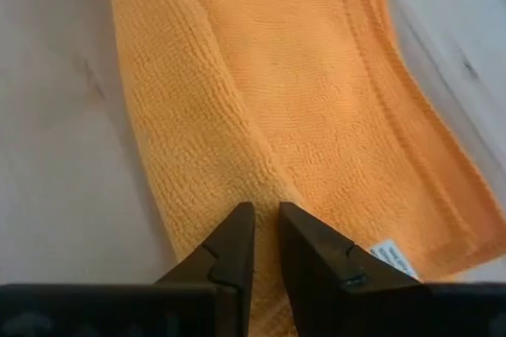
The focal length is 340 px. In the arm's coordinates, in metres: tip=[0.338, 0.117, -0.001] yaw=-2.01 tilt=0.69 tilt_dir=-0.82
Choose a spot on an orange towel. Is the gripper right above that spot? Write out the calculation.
Orange towel: at (281, 112)
Where the gripper would land: (247, 218)
Offset right in the image: about 0.015 m
Offset up in the image: about 0.045 m
Image right, in the arm's axes = (cos(yaw), sin(yaw)) = (cos(-2.01), sin(-2.01)) = (-0.425, -0.905)
Image up, in the arm's axes = (-sin(yaw), cos(yaw)) = (0.905, -0.425)
Move = offset right * image right + offset up * image up = 0.015 * (-0.425, -0.905) + 0.045 * (0.905, -0.425) = (0.034, -0.033) m
Target = tip + move = (0.338, 0.117) + (0.034, -0.033) = (0.372, 0.084) m
Distance to move = sqrt(0.034^2 + (-0.033)^2) = 0.047 m
Lined up (within 0.02 m)? 0.047 >= 0.02, so no
